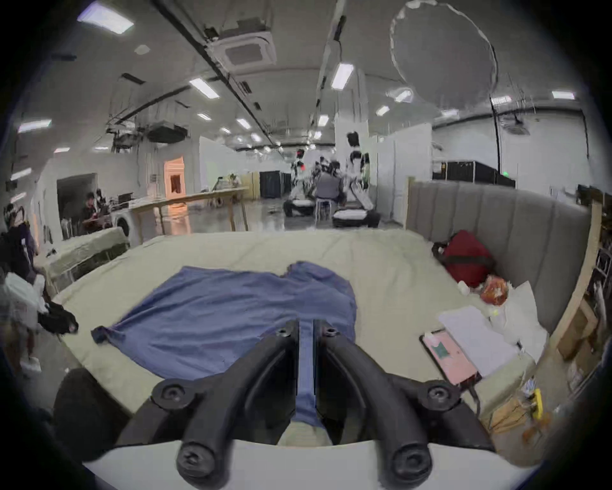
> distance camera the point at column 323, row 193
311.3cm
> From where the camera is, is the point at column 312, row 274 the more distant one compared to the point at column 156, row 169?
no
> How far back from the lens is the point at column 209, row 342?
31.0cm
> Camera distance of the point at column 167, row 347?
27.1cm
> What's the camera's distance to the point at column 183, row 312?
38.8cm
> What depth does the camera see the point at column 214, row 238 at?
109.1cm
